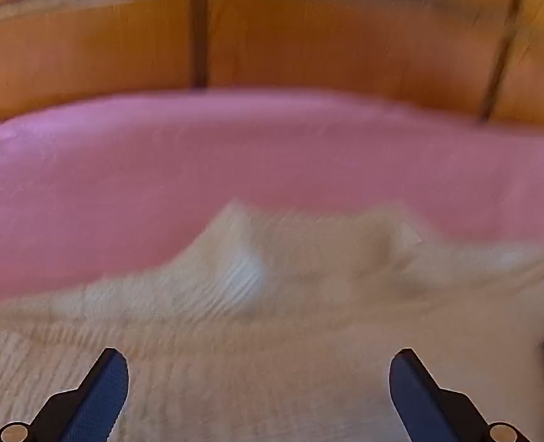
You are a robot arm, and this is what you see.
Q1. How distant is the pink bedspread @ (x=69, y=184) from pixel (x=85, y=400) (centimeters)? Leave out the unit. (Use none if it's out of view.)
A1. 22.5

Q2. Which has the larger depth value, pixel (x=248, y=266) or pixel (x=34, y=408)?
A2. pixel (x=248, y=266)

